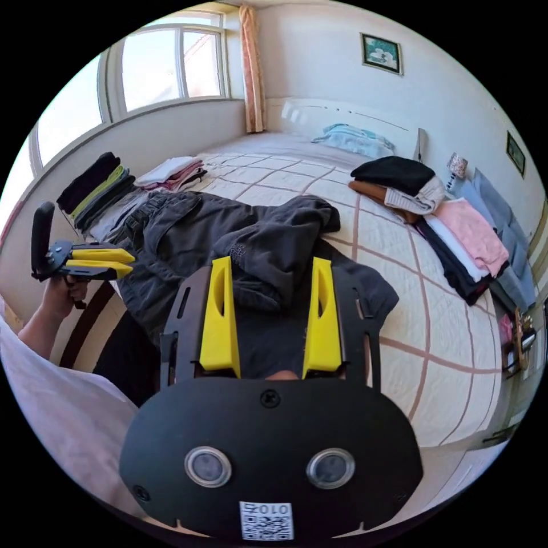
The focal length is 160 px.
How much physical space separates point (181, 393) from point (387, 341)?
28.0 centimetres

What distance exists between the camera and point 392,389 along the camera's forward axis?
0.551 ft

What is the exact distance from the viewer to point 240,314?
0.23 metres

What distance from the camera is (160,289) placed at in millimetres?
233

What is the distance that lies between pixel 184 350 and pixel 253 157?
103.5 centimetres

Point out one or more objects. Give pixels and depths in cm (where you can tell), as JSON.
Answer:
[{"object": "black cargo shorts", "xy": [228, 240], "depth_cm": 23.1}, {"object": "checked bed", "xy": [434, 319]}, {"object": "window", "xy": [165, 63]}]

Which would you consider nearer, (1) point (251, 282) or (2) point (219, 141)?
(1) point (251, 282)

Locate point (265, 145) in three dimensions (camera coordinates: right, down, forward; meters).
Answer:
(-0.075, -1.072, 1.014)

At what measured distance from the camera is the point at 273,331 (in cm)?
21.8

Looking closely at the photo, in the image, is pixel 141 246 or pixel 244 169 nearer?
pixel 141 246

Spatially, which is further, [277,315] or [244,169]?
[244,169]

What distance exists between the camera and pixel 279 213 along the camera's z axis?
0.917 feet

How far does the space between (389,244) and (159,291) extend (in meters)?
0.51

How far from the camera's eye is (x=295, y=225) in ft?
0.81

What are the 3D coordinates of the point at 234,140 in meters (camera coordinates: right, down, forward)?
(-0.411, -1.396, 1.220)

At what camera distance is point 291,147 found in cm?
96.0

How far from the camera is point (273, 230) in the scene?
0.779 feet

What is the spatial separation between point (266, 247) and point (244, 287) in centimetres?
7.0
